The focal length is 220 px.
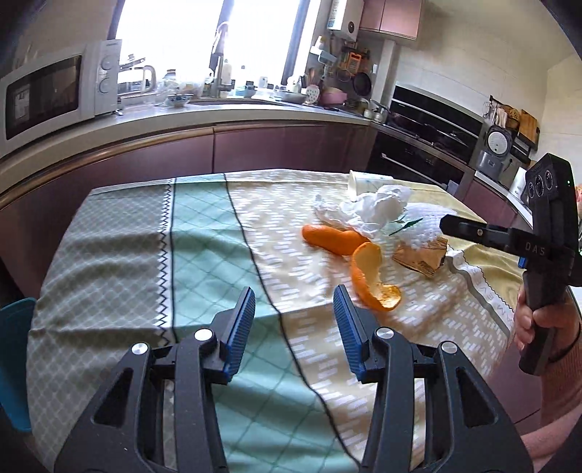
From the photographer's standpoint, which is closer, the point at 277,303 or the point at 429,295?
the point at 277,303

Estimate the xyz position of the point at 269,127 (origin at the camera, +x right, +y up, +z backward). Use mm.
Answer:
(-88, 404, -775)

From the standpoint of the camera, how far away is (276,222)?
0.296 meters

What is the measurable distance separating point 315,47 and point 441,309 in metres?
1.949

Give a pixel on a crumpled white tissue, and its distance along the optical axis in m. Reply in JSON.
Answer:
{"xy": [370, 211], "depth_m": 0.279}

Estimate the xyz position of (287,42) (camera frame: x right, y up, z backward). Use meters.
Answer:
(-0.044, 1.583, -1.331)

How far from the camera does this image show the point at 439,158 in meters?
1.345

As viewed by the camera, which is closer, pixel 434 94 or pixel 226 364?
pixel 226 364

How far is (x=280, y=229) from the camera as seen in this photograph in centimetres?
28.6

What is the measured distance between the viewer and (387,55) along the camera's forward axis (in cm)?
152.8

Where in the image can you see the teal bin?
(16, 364)

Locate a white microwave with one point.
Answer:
(54, 94)

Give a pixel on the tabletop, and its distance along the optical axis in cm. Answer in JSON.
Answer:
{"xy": [203, 233], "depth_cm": 23.7}

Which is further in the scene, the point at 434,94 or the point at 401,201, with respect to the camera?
the point at 434,94

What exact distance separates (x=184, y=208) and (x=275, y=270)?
6.18 inches

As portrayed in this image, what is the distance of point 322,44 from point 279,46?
35.7cm

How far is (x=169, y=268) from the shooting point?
193 millimetres

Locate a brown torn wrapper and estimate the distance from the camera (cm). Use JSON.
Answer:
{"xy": [421, 257], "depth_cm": 27.2}

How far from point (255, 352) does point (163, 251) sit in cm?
14.0

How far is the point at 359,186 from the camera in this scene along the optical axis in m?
0.369

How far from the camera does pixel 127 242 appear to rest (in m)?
0.200

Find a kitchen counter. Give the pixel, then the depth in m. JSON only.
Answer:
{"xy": [226, 113], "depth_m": 0.591}

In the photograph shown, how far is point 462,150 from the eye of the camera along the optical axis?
131.5cm
